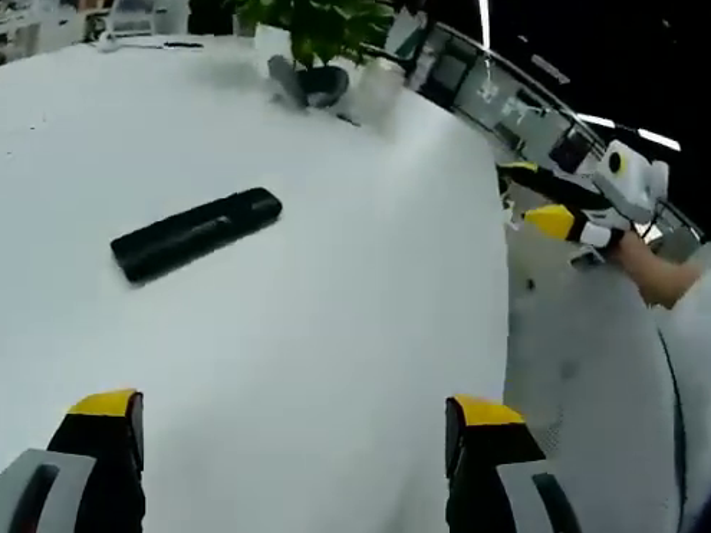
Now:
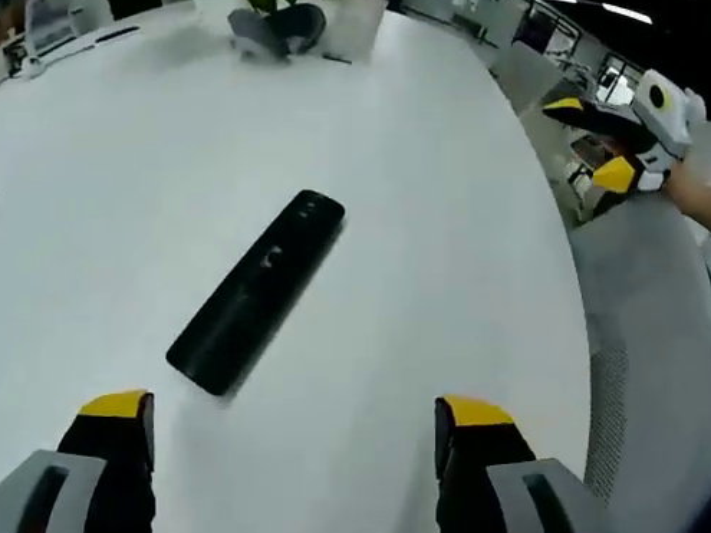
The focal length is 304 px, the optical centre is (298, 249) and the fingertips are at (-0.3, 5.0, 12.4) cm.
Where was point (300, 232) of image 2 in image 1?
[244, 212]
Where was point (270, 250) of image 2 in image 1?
[219, 217]
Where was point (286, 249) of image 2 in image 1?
[228, 218]
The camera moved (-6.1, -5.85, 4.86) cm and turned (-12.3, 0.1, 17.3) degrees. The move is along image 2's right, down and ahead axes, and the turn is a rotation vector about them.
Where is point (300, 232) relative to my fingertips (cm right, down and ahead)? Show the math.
In image 1: (244, 212)
Lens distortion: small
Corrected for the turn = (244, 212) rotated by (12.3, -0.1, -17.3) degrees = (222, 163)
Parallax in x = 222 - 300 = -78 px
Pixels from centre = 222 - 298 = -76 px
Depth = (focal length * move right - pixels from centre * move ahead) / parallax = (304 * (-6.1) - (-76) * 4.86) / (-78) = (-1854.4 - (-369.36)) / (-78) = -1485.04 / (-78) = 19.0 cm
Right of the camera = (x - centre x) * depth / focal length = (300 - 298) * 19.0 / 304 = 0.1 cm
Down from the camera = (y - centre y) * depth / focal length = (232 - 249) * 19.0 / 304 = -1.1 cm
Offset = (right, down, depth) - fingertips = (0.1, -1.1, 19.0) - (-0.3, 5.0, 12.4) = (0.4, -6.1, 6.6) cm
Between the fingers? no
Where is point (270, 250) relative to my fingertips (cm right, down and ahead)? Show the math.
In image 1: (219, 217)
Lens distortion: small
Corrected for the turn = (219, 217) rotated by (12.3, -0.1, -17.3) degrees = (199, 176)
Parallax in y = 176 - 250 = -74 px
Pixels from centre = 176 - 249 = -73 px
Depth = (focal length * move down - pixels from centre * move ahead) / parallax = (304 * (-5.85) - (-73) * 4.86) / (-74) = (-1778.4 - (-354.78)) / (-74) = -1423.62 / (-74) = 19.2 cm
Right of the camera = (x - centre x) * depth / focal length = (270 - 298) * 19.2 / 304 = -1.8 cm
Down from the camera = (y - centre y) * depth / focal length = (250 - 249) * 19.2 / 304 = 0.1 cm
Offset = (right, down, depth) - fingertips = (-1.8, 0.1, 19.2) - (-0.3, 5.0, 12.4) = (-1.5, -4.9, 6.8) cm
Between the fingers? no
